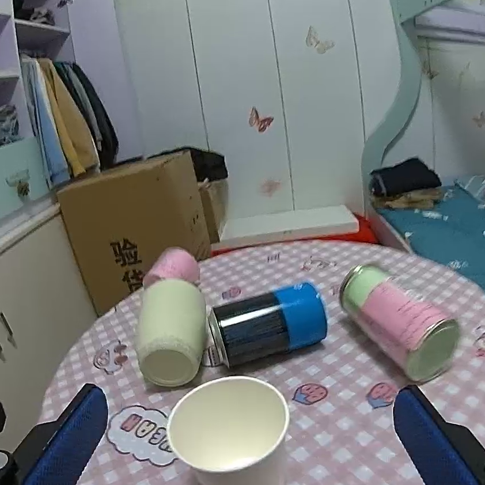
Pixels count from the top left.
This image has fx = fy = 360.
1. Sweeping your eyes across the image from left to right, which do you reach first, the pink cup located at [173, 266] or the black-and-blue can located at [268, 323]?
the pink cup
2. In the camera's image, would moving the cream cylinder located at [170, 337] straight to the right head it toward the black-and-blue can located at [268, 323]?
yes
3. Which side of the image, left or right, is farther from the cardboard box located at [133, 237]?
right
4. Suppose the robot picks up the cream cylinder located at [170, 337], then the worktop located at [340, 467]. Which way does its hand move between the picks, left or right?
right
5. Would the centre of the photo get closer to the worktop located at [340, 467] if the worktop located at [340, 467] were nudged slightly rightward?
no
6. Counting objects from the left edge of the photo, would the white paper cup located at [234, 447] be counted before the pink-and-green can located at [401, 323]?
yes
